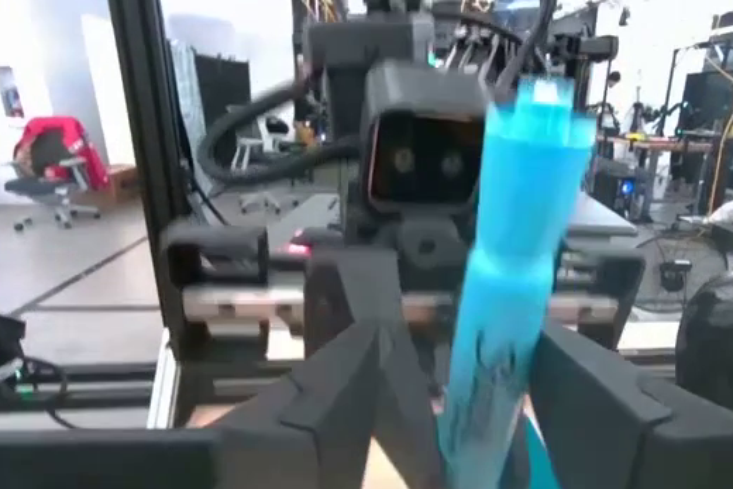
Find the gripper-frame vertical offset from the pointing axis to the blue marker @ x=539, y=135. In centimeters, please. Reply in plain English. The up/down move of the end effector in its own frame that lines it up with the blue marker @ x=539, y=135 is 4.8 cm up.
How far do I shift left or right to line up with the blue marker @ x=539, y=135? In centimeters, please. Reply in plain English. The sideways correction needed to align the end effector with the blue marker @ x=539, y=135 is 1.0 cm right.
